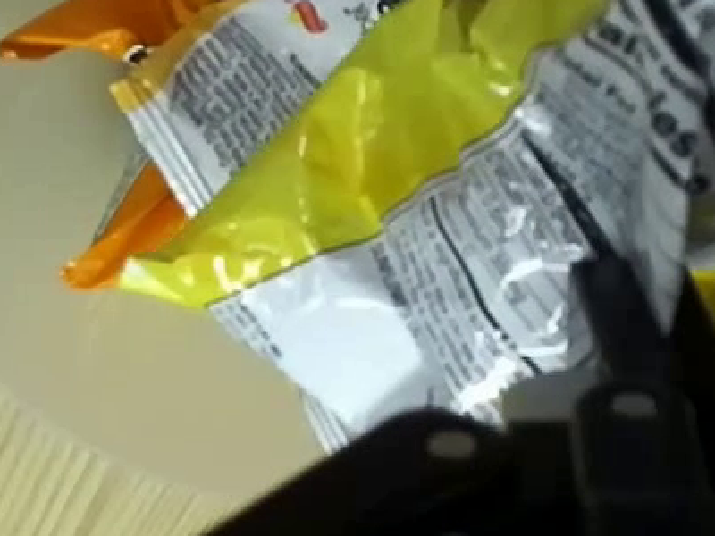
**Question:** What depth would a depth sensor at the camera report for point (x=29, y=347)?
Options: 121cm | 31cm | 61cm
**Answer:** 31cm

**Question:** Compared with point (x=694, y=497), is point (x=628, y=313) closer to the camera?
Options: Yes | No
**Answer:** No

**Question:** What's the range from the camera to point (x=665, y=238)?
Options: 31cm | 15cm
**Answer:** 15cm

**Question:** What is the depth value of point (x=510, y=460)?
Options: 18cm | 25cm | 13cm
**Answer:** 13cm

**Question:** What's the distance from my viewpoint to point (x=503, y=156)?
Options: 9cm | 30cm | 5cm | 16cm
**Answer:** 16cm

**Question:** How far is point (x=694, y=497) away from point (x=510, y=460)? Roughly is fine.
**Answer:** 2cm

